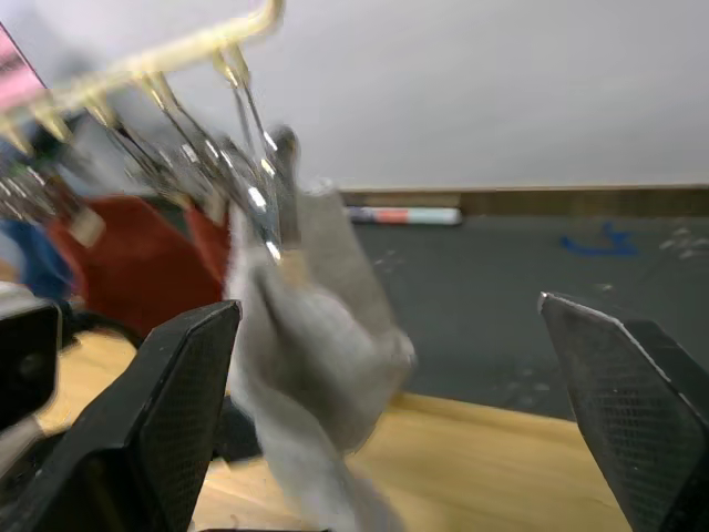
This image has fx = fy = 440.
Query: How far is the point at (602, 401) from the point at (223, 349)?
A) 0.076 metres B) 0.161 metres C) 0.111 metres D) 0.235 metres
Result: A
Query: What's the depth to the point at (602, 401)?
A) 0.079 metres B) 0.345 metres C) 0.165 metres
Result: A
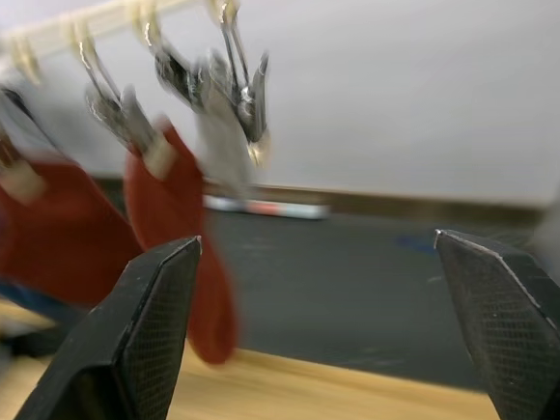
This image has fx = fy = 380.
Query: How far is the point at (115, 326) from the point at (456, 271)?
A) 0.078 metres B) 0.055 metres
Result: A
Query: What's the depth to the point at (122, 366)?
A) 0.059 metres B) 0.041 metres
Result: A
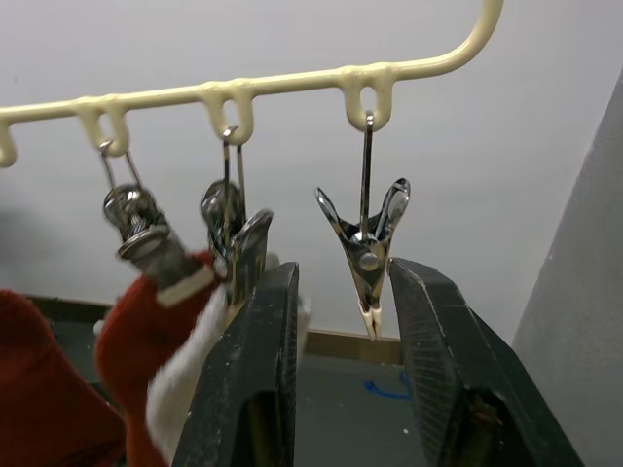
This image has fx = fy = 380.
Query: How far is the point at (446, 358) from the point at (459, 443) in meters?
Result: 0.015 metres
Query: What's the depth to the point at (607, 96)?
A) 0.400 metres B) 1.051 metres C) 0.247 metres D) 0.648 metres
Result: D
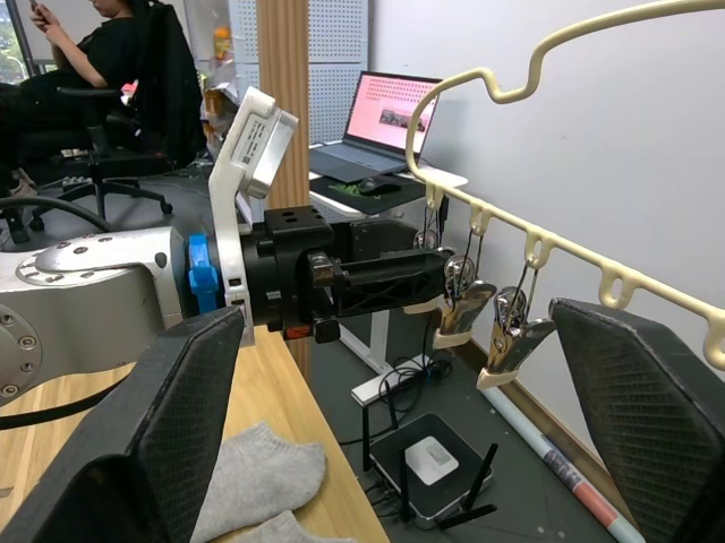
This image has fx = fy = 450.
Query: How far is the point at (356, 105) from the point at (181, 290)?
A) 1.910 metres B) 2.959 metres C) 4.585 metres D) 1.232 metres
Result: D
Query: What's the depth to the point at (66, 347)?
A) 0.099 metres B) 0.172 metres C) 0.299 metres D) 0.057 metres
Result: B
